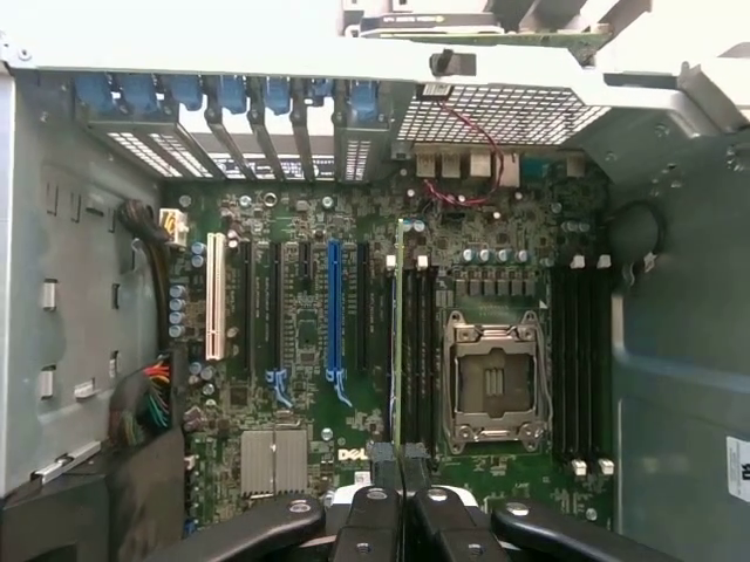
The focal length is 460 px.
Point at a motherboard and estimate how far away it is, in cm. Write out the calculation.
Position in the image: (349, 319)
Edge pixels: (189, 349), (554, 342)
Apparent size = sqrt((554 - 189)^2 + (349 - 342)^2) = 365 px
Real size ≈ 26.1 cm
Distance = focal length * real size / apparent size = 460 * 26.1 / 365 = 32.9 cm
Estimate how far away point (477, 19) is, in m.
0.282
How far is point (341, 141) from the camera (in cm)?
24.2
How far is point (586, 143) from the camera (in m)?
0.292
